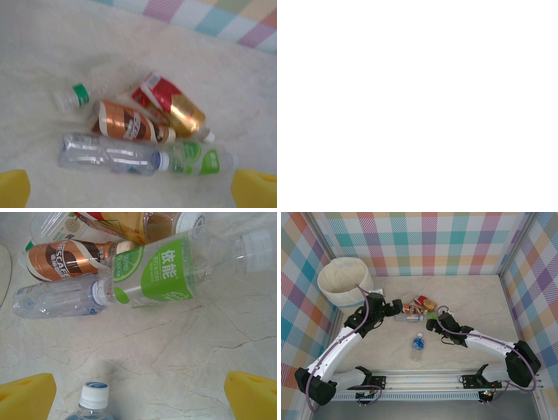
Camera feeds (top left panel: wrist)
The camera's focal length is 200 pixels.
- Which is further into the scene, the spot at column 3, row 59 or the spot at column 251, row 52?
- the spot at column 251, row 52
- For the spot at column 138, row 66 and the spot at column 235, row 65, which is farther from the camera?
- the spot at column 235, row 65
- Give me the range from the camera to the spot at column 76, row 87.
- roughly 333 mm
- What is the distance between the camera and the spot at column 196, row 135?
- roughly 406 mm
